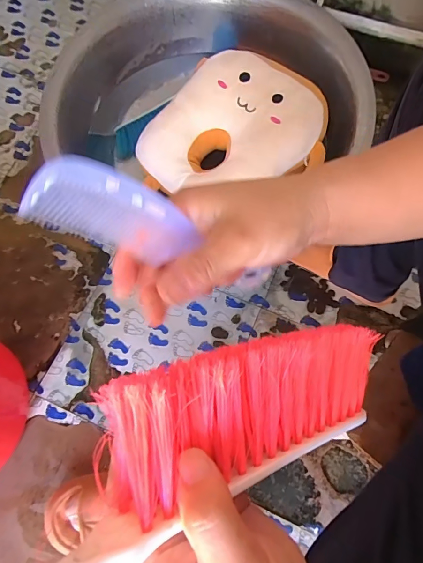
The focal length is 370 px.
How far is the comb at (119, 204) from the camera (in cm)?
18.7
